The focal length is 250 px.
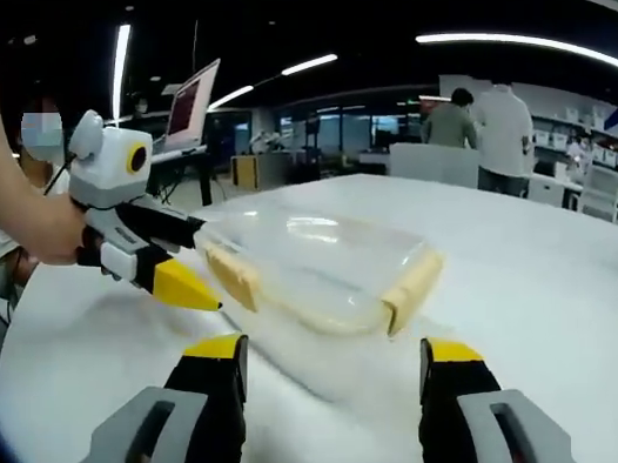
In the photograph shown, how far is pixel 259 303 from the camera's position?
0.400 ft

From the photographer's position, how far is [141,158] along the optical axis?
174 millimetres

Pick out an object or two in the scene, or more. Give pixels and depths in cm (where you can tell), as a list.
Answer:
- laptop [194,103]: 59.1 cm
- container [317,256]

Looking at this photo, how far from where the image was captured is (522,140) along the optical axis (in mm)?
1448

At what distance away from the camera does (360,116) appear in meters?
4.76

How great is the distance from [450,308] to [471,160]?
1.15 metres

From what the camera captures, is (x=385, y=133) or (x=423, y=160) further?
(x=385, y=133)

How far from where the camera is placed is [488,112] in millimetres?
1558

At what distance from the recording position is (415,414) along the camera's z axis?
10.1 centimetres

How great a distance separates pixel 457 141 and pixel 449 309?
238.7 centimetres

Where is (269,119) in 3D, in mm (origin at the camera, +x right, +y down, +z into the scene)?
(-933, -2567, 5276)

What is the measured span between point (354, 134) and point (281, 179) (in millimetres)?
1814

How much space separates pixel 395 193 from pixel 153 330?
64.7 cm

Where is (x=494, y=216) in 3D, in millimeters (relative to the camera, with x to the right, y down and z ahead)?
(397, -32, 430)

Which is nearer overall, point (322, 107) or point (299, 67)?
point (299, 67)

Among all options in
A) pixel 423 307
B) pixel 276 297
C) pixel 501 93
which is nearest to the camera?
pixel 276 297

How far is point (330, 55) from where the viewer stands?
365.4cm

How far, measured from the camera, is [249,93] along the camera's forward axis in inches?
202.16
